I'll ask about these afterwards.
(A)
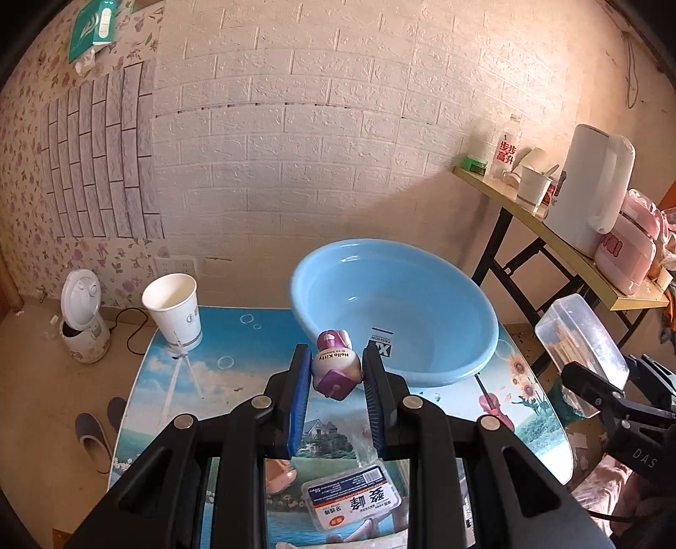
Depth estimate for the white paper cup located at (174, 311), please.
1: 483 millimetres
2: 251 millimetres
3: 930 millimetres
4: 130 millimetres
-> 2: 251 millimetres
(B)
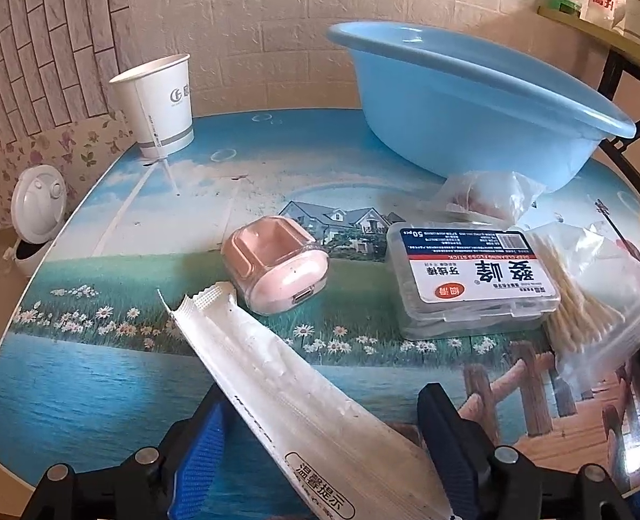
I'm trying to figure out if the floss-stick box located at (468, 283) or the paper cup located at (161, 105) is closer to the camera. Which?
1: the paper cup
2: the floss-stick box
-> 2: the floss-stick box
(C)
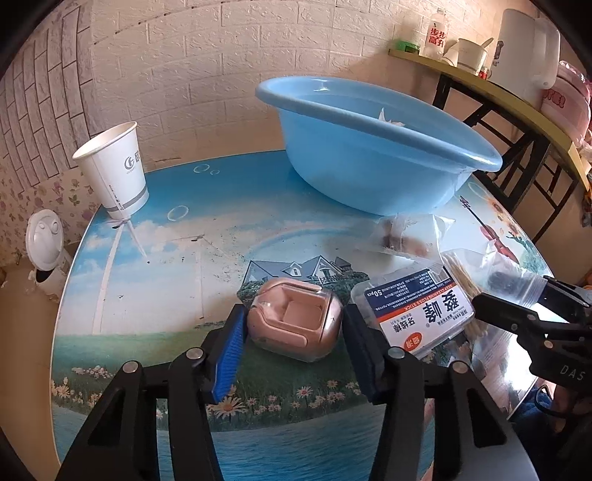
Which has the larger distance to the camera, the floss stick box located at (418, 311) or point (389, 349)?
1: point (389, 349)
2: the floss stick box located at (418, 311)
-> 2: the floss stick box located at (418, 311)
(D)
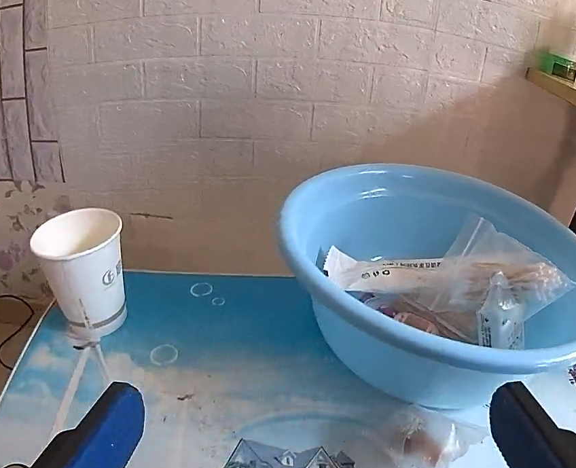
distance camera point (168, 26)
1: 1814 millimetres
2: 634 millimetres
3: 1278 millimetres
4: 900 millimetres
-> 2: 634 millimetres
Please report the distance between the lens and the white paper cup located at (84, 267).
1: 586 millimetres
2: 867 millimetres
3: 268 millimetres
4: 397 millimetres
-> 3: 268 millimetres
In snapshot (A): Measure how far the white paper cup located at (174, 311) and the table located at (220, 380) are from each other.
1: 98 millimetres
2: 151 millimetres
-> 1: 98 millimetres
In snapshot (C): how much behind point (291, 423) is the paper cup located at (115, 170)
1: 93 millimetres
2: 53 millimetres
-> 2: 53 millimetres
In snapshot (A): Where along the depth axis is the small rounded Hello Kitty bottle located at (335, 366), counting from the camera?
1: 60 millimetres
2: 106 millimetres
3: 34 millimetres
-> 2: 106 millimetres
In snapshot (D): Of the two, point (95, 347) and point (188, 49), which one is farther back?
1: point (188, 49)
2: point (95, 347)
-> 1: point (188, 49)
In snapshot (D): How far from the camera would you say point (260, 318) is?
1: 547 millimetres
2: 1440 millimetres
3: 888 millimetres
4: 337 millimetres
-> 4: 337 millimetres
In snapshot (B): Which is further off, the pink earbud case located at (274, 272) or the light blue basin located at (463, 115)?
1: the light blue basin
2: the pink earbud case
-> 1: the light blue basin
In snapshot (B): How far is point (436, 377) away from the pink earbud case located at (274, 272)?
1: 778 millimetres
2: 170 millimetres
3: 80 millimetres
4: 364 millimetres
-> 3: 80 millimetres
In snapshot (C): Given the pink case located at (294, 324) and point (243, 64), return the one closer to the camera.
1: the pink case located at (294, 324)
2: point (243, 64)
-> 1: the pink case located at (294, 324)
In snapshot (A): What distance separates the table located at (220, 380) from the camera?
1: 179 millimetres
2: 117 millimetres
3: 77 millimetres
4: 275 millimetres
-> 4: 275 millimetres
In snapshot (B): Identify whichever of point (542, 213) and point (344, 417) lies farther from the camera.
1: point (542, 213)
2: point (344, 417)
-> 1: point (542, 213)
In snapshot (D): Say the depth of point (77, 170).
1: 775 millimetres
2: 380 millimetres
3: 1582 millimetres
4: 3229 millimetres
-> 1: 775 millimetres
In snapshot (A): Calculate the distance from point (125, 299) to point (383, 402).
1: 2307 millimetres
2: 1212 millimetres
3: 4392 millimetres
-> 2: 1212 millimetres
